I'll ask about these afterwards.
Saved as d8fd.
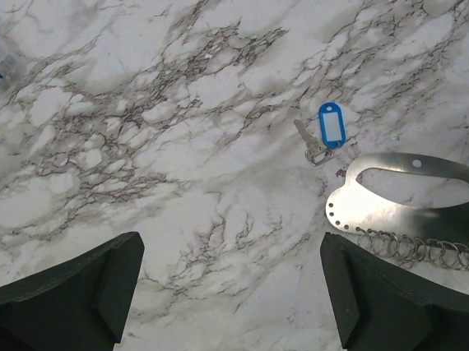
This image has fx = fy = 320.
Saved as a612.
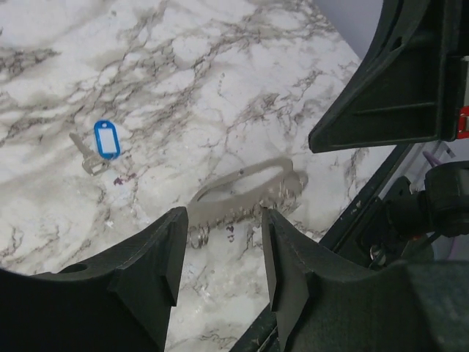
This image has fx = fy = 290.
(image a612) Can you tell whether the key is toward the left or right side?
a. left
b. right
a.
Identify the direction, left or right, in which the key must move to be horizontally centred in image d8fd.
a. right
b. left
b.
